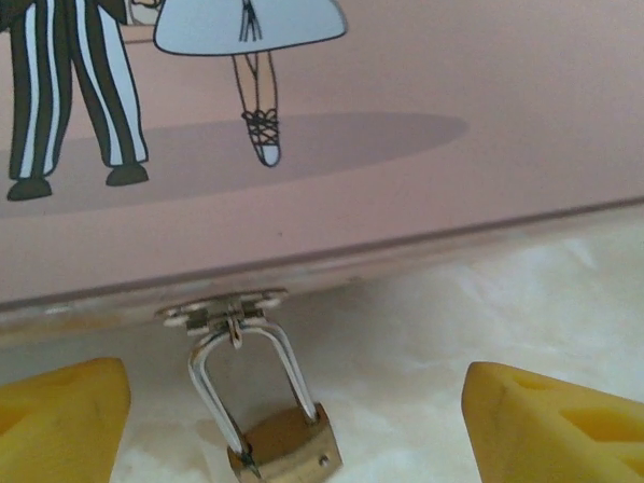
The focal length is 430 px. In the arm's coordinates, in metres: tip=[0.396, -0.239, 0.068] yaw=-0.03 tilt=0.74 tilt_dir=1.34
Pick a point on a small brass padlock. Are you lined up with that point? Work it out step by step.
Small brass padlock: pixel (283, 449)
Spot straight below the gripper: (268, 369)
Gap right in the image ≈ 0.003 m
Gap up in the image ≈ -0.021 m
Image right, in the arm's axes = (cos(yaw), sin(yaw)) = (cos(-0.03), sin(-0.03)) = (1.000, -0.030)
Image up, in the arm's axes = (-sin(yaw), cos(yaw)) = (0.030, 1.000)
Move = gap right × image right + gap up × image up = 0.003 × (1.000, -0.030) + (-0.021) × (0.030, 1.000) = (0.002, -0.021) m
Goal = tip + move = (0.396, -0.239) + (0.002, -0.021) = (0.398, -0.260) m
Length of the move = √(0.002² + (-0.021)²) = 0.021 m
Lined up (within 0.02 m)? 0.021 ≥ 0.02, so no
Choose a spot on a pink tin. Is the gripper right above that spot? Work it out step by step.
Pink tin: pixel (407, 181)
Spot straight below the gripper: (268, 369)
Gap right in the image ≈ 0.013 m
Gap up in the image ≈ 0.035 m
Image right, in the arm's axes = (cos(yaw), sin(yaw)) = (cos(-0.03), sin(-0.03)) = (1.000, -0.030)
Image up, in the arm's axes = (-sin(yaw), cos(yaw)) = (0.030, 1.000)
Move = gap right × image right + gap up × image up = 0.013 × (1.000, -0.030) + 0.035 × (0.030, 1.000) = (0.014, 0.035) m
Goal = tip + move = (0.396, -0.239) + (0.014, 0.035) = (0.410, -0.204) m
Length of the move = √(0.014² + 0.035²) = 0.038 m
Lined up (within 0.02 m)? 0.038 ≥ 0.02, so no
